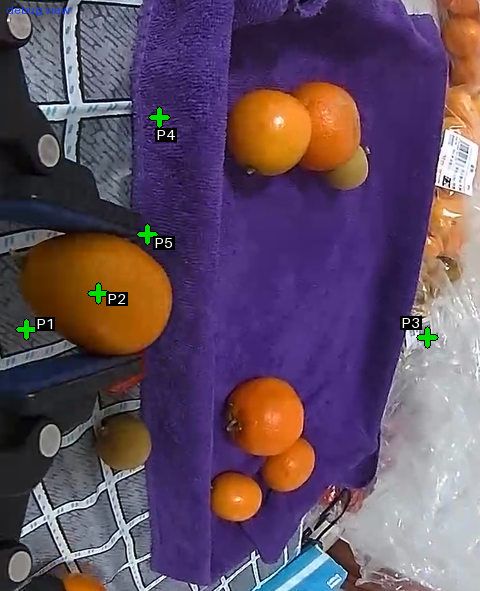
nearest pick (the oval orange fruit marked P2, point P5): The oval orange fruit marked P2.
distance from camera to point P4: 0.13 m.
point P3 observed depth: 0.36 m.
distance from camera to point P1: 0.14 m.
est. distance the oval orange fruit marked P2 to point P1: 0.06 m.
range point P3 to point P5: 0.30 m.
